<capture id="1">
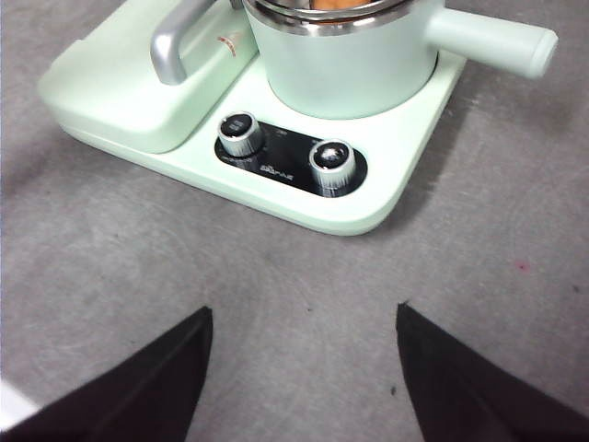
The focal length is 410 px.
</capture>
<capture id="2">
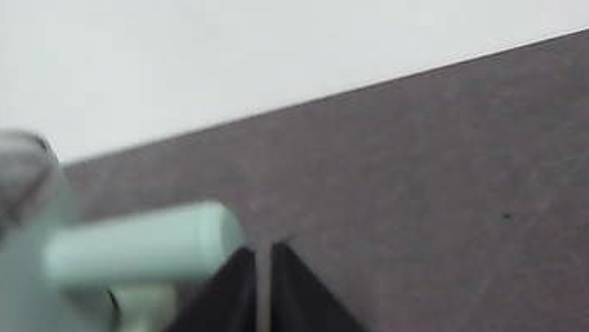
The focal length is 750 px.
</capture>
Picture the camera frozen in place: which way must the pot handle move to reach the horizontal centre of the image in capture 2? right
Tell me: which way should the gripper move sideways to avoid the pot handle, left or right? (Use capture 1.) left
